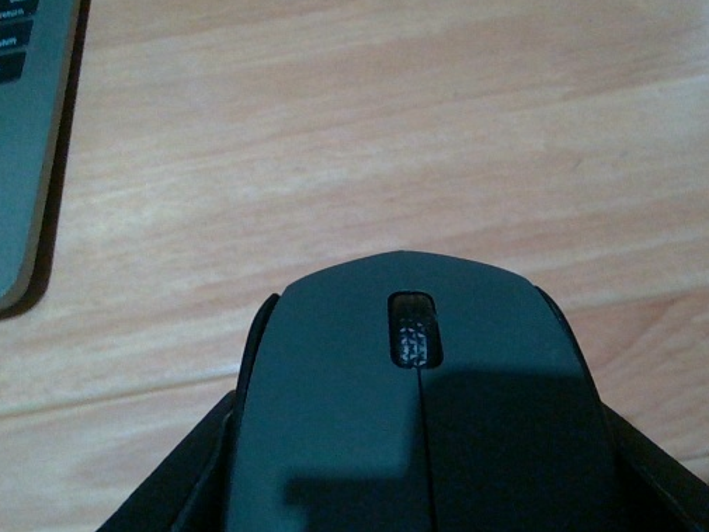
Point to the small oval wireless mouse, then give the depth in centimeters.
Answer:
[417,445], 7.4 centimeters

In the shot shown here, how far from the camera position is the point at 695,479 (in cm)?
7.5

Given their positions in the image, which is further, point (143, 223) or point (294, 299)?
point (143, 223)

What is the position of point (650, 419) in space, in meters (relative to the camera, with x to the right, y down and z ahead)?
(0.070, 0.036, 0.130)

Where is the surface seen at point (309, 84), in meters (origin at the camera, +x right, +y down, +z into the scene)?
(-0.016, -0.063, 0.197)

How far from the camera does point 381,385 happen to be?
0.263 ft

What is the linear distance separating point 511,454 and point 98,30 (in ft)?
0.750

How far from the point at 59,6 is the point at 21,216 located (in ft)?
0.330

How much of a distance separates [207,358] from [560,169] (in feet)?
0.382

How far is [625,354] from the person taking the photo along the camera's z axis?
0.138m

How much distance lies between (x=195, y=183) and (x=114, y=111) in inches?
1.96

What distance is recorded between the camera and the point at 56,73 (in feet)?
0.660

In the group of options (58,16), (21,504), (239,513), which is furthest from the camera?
(58,16)

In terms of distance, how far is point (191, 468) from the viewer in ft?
0.247

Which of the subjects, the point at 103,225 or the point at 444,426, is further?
the point at 103,225

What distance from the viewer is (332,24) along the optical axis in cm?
21.1

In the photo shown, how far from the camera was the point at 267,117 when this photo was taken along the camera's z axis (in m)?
0.192

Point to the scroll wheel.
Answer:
(413, 330)

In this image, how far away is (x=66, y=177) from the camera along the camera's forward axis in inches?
7.42
